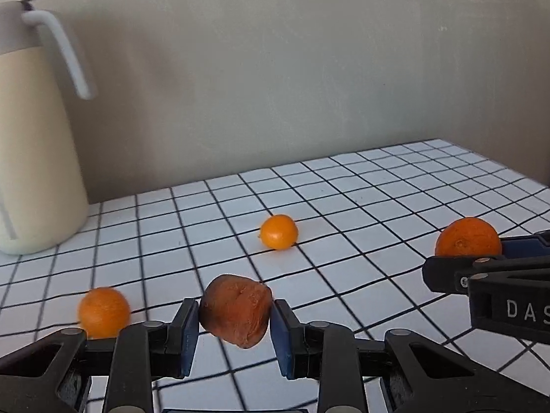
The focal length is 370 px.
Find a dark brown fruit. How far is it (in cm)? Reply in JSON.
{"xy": [236, 305], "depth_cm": 13.5}
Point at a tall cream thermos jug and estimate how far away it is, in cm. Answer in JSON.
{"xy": [17, 144], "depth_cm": 32.0}
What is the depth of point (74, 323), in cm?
26.6
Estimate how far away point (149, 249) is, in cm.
35.7
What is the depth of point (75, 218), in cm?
39.1
